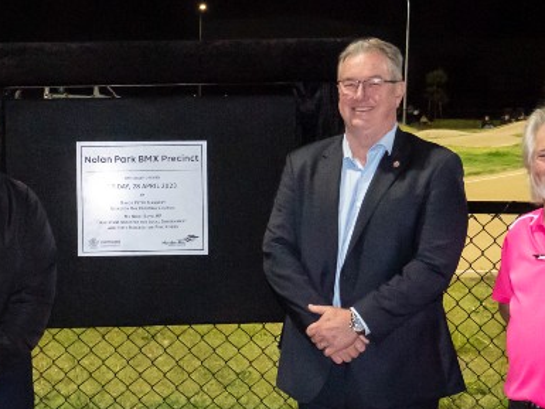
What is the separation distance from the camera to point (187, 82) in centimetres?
400

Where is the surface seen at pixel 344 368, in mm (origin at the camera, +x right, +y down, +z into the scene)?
(228, 524, 3684)

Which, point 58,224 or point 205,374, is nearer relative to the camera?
point 58,224

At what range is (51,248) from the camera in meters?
3.57

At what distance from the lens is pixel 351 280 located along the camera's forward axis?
3.66 m

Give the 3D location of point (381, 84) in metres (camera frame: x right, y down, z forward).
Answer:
(0.33, -0.37, 3.64)

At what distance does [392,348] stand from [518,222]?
1.83 ft

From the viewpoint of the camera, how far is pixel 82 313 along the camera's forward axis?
4.16m

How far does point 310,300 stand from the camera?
12.0ft

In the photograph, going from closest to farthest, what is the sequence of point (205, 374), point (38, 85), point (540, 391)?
1. point (540, 391)
2. point (38, 85)
3. point (205, 374)

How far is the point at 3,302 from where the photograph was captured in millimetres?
3482

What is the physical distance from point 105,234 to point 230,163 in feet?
1.72

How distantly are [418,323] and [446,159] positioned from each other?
523 mm

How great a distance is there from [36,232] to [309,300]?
2.92 ft

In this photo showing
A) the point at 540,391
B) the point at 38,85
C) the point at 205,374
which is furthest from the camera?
the point at 205,374

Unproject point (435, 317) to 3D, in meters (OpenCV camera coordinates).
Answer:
(0.51, 0.36, 3.67)

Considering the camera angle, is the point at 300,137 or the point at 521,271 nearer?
the point at 521,271

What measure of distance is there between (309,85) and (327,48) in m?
0.17

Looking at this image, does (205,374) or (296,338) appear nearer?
(296,338)

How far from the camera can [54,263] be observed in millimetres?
3600

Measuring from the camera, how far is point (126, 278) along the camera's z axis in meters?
4.18

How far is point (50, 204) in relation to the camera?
13.6ft

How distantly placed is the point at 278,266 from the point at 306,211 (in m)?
0.20
